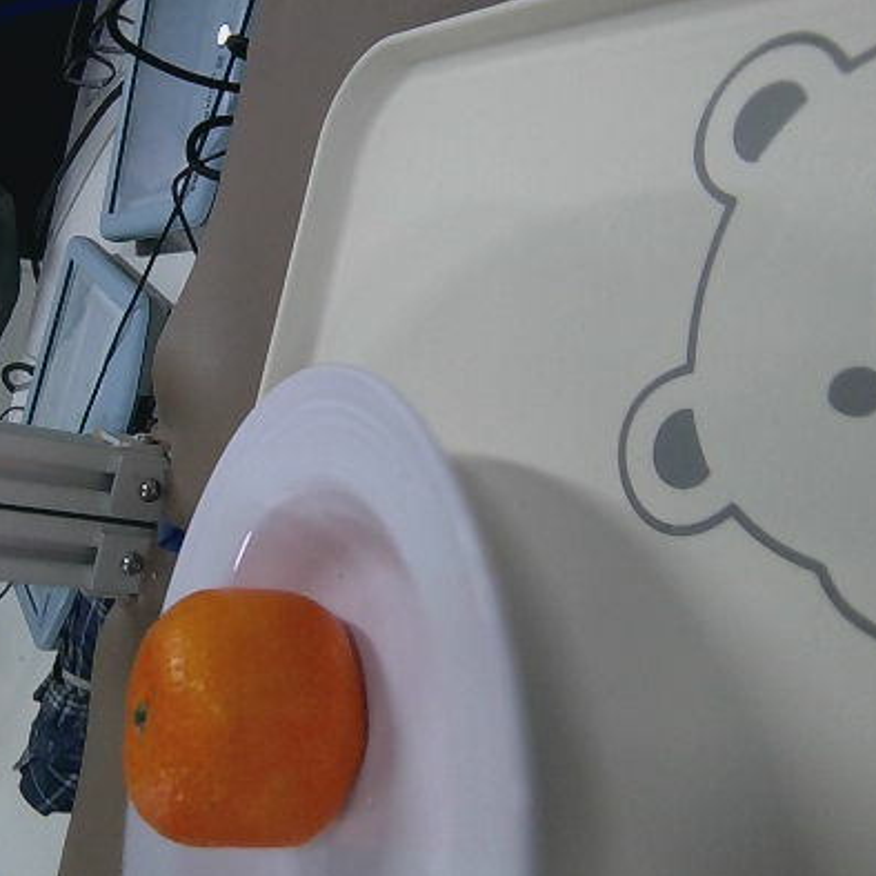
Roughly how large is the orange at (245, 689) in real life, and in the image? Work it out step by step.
True size ~ 6.2 cm
Opposite edges: (245, 588), (245, 845)
Apparent size = 845 - 588 = 257 px
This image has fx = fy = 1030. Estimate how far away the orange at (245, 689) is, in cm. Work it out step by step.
Depth = focal length * true size / apparent size = 1030 * 6.2 / 257 = 24.8 cm
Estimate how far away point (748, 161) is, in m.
0.21
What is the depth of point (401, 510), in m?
0.24
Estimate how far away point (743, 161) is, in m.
0.21
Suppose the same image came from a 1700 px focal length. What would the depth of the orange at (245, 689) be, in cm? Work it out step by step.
Depth = focal length * true size / apparent size = 1700 * 6.2 / 257 = 41.0 cm
